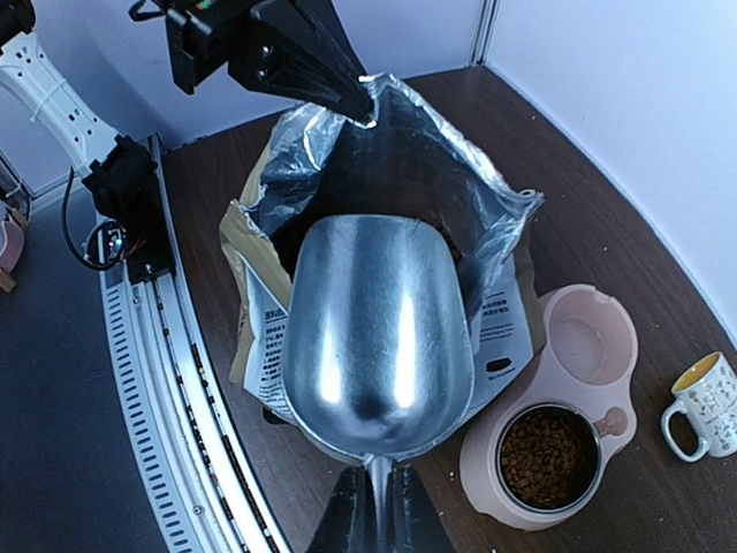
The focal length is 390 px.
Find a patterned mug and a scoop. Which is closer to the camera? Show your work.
Patterned mug: at (705, 392), depth ≈ 34.5 cm
Scoop: at (377, 362), depth ≈ 10.2 cm
Comparison: 10.2 < 34.5
Answer: scoop
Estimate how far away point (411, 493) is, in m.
0.075
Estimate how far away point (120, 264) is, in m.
0.476
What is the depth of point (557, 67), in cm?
63.5
